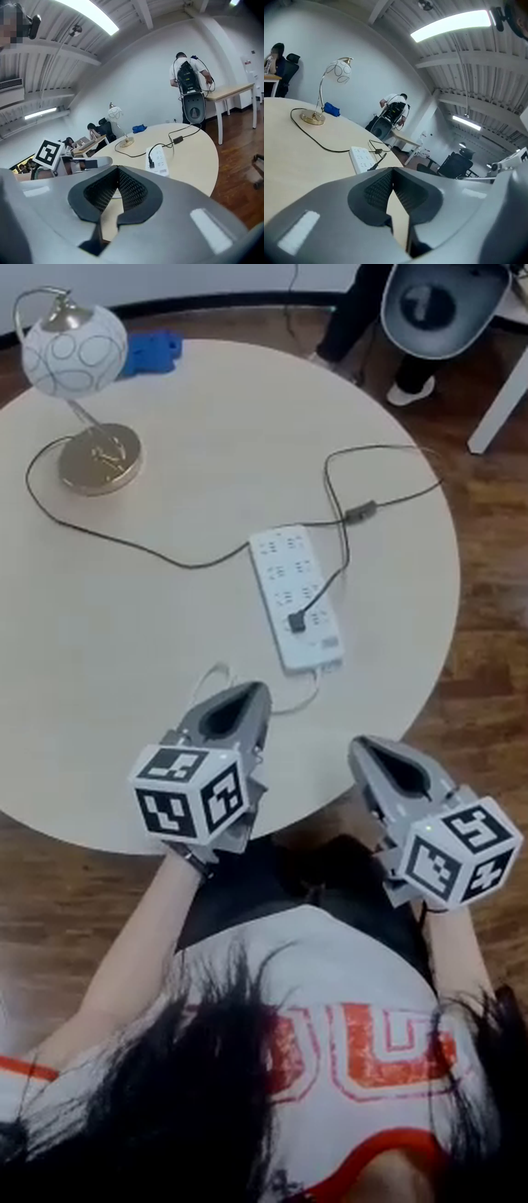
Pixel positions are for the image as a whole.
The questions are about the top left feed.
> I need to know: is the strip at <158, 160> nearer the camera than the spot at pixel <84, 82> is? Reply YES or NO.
YES.
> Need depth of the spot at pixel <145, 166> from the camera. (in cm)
32.2 centimetres.
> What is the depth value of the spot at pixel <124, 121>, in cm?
198.1 centimetres.
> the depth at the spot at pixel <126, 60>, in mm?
1435 millimetres.
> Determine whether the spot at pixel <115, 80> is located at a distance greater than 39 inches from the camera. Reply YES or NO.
YES.
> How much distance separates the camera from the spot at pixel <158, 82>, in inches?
57.6 inches.
